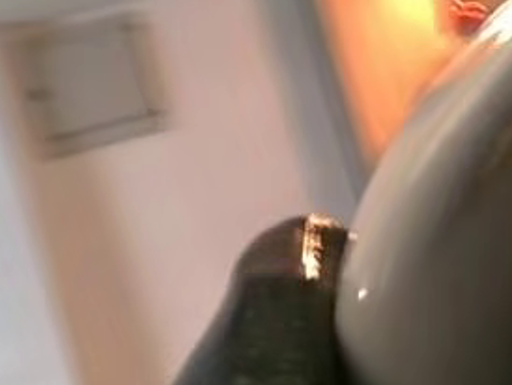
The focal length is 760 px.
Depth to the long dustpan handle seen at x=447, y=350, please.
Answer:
~0.062 meters.
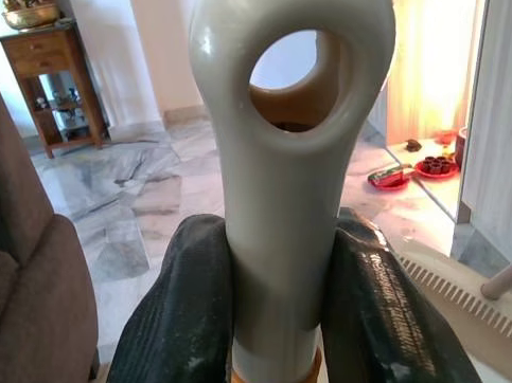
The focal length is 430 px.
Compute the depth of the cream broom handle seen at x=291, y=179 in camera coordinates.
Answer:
~0.067 meters.
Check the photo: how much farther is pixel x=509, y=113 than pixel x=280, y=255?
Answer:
~1.071 meters.
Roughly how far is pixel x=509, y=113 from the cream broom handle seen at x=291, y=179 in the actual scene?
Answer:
~1.278 meters.
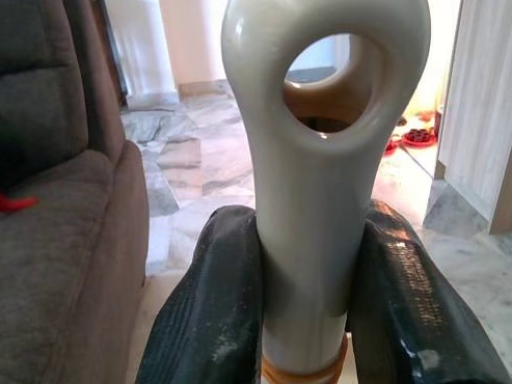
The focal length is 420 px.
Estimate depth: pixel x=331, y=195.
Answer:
~0.067 meters.
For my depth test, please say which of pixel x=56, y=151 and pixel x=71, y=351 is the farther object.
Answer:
Pixel x=56, y=151.
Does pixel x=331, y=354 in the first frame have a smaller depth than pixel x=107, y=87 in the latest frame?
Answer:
Yep.
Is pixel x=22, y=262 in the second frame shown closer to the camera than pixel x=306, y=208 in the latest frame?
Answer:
Nope.
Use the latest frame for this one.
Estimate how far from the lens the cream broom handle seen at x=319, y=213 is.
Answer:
~0.069 meters.
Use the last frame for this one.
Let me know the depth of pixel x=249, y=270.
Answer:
~0.071 meters.
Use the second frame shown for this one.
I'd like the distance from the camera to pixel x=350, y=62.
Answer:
~0.064 meters.
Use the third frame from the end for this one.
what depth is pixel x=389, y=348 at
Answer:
~0.063 meters.
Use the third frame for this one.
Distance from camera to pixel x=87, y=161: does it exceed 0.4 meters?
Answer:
Yep.
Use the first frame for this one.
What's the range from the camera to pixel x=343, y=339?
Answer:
~0.066 meters.
